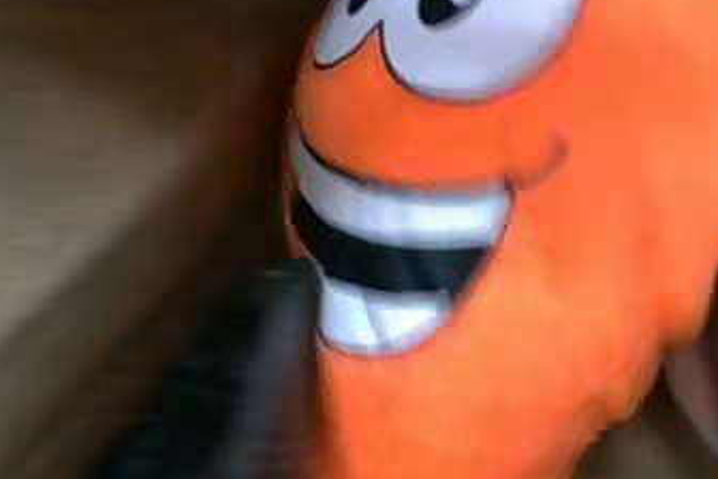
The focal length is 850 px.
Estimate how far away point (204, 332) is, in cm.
8.3
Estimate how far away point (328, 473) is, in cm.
9.9
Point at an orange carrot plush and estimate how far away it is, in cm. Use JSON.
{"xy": [590, 41], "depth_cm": 9.2}
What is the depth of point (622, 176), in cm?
8.8
